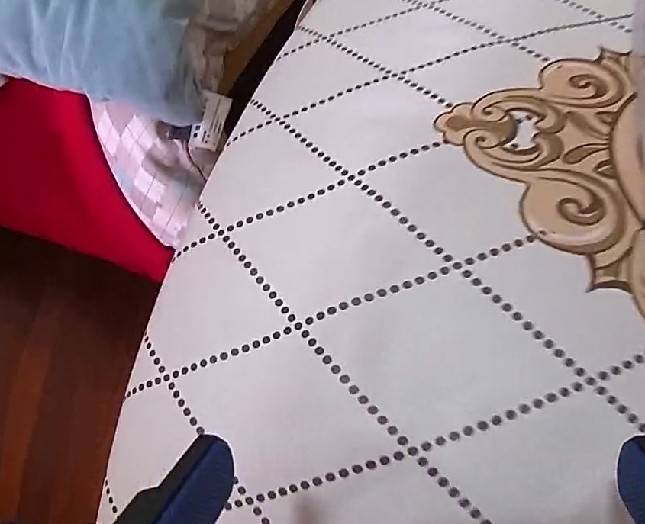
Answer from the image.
what's the real distance the point at (549, 94) to the point at (169, 223)
Report lengths in cm.
33.4
what's the real distance the point at (595, 93) to the point at (286, 268)
Report lengths in cm.
16.4
what's the real distance the point at (352, 249) to the point at (135, 218)
Report lengths in cm.
32.4
camera to the point at (352, 249) distance pls
Report lengths in cm.
18.6
Compute the depth of the point at (595, 93) in camera coordinates. Report lengths in cm.
18.4
Could you estimate how far the point at (19, 336) is from the camera in cm?
95.9
Distance of the point at (286, 268) from the lens in cm?
19.3
Determine whether the point at (549, 94) is located at a distance greater than 45 centimeters from the camera.
nope
